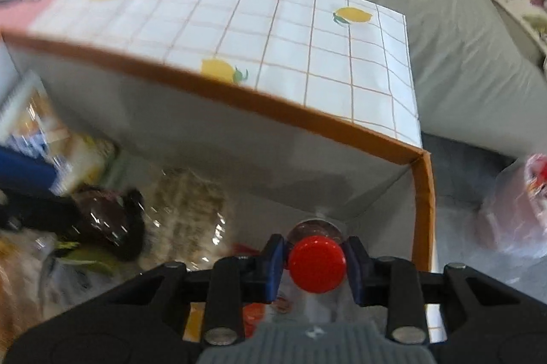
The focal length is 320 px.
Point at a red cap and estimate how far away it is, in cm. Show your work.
Location: (317, 266)
Opposite edges: (291, 277), (342, 251)
Apparent size = √((342 - 291)² + (277 - 251)²) = 57 px
True size ≈ 2.0 cm
Depth = focal length × true size / apparent size = 320 × 2.0 / 57 = 11.2 cm
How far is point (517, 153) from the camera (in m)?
0.710
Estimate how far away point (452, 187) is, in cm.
82.6
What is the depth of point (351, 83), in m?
0.334
